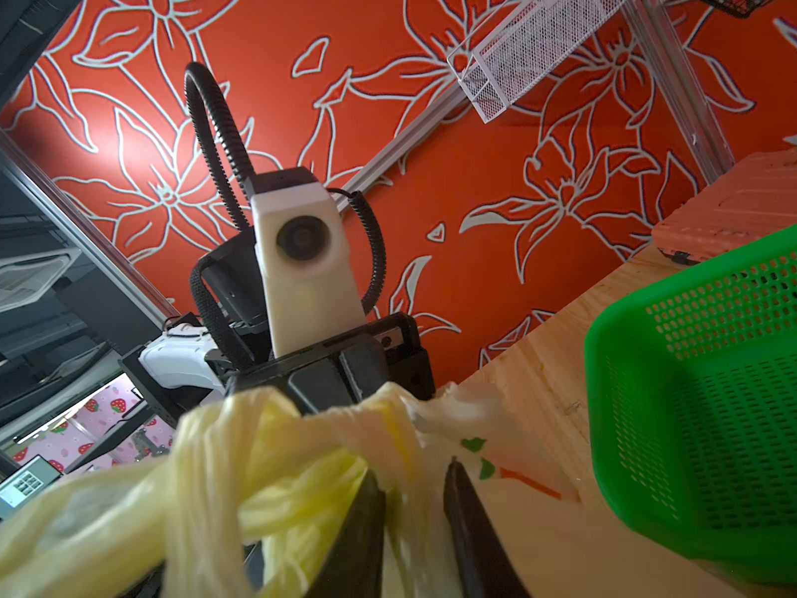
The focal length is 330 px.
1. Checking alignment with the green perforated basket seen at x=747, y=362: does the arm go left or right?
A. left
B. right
B. right
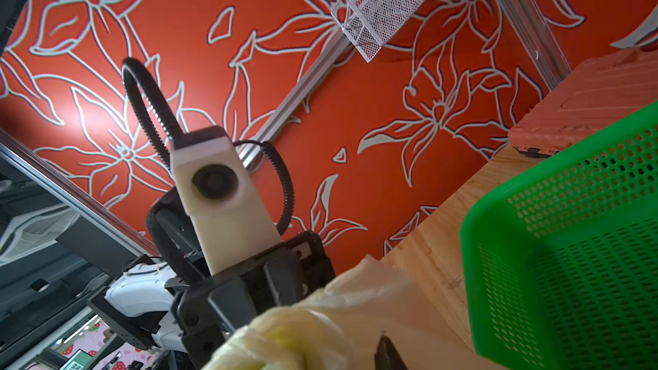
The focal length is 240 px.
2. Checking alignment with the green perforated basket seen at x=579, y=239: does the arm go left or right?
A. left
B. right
B. right
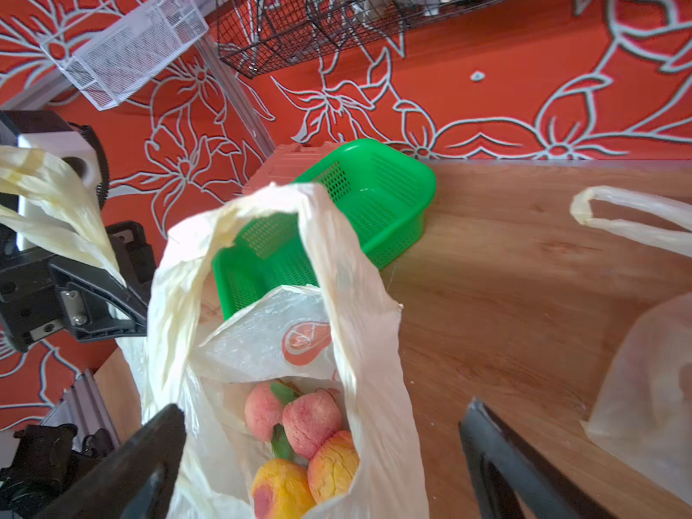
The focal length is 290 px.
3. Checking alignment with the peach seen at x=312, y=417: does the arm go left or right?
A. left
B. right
A. left
